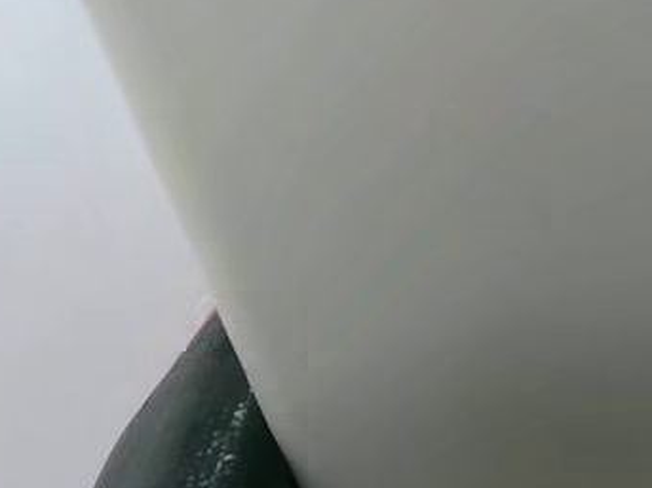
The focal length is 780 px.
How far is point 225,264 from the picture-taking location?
5.6 cm

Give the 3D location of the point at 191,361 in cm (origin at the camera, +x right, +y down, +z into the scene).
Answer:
(-1.1, 1.0, 6.9)

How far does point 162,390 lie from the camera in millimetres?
68

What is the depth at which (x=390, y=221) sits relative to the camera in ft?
0.174

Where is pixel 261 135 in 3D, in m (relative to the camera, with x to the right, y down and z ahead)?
(-0.004, -0.007, 0.053)

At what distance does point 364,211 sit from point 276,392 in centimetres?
1.6

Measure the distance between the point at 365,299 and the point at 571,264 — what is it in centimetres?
1.4

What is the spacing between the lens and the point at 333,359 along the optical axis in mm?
58

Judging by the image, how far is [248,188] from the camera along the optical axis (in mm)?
54

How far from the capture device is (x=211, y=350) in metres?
0.068

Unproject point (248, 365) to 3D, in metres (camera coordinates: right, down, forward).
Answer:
(-0.006, 0.009, 0.061)

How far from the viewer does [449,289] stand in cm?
5.4

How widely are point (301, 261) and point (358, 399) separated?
12 mm

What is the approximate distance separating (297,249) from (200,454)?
0.058 feet

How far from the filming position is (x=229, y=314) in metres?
0.059

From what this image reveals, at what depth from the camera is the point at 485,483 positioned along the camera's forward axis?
6.2cm
